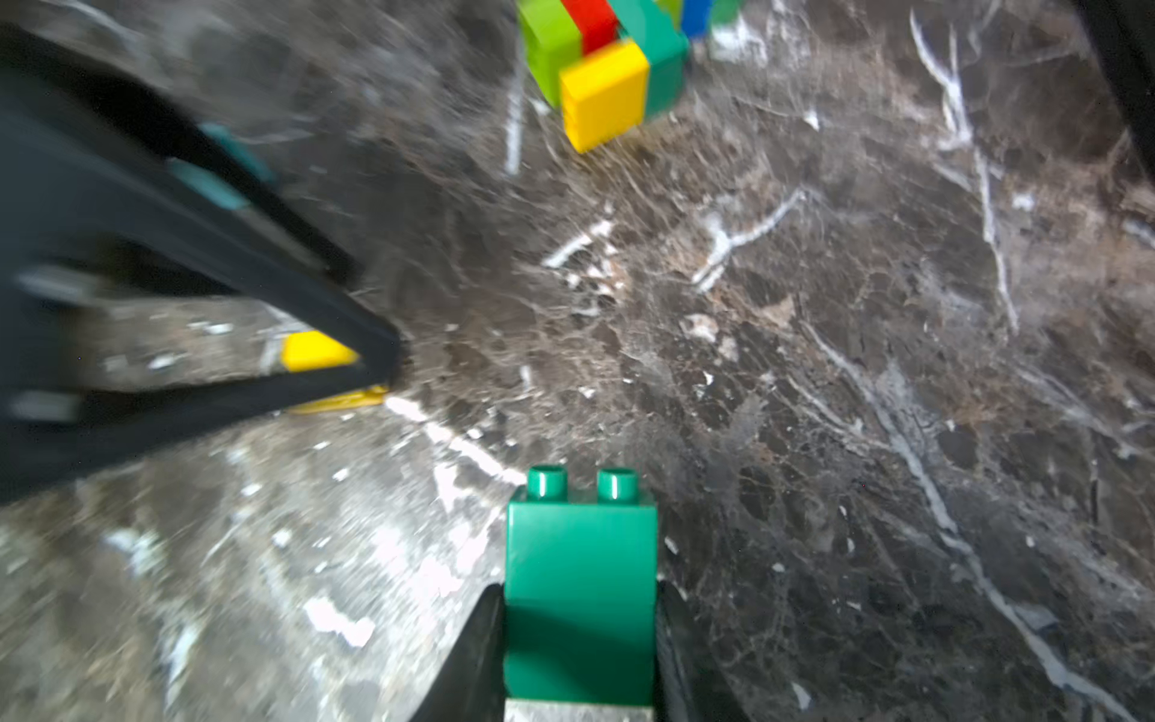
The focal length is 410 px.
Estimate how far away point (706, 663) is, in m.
0.069
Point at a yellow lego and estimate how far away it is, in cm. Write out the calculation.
Location: (603, 81)
Edge pixels: (563, 115), (648, 72)
Span in pixels = √((648 − 563)² + (115 − 72)²) = 95 px
Real span ≈ 4.3 cm
Depth = focal length × real span / span in pixels = 410 × 4.3 / 95 = 18.6 cm
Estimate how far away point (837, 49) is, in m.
0.217
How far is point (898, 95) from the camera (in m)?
0.208
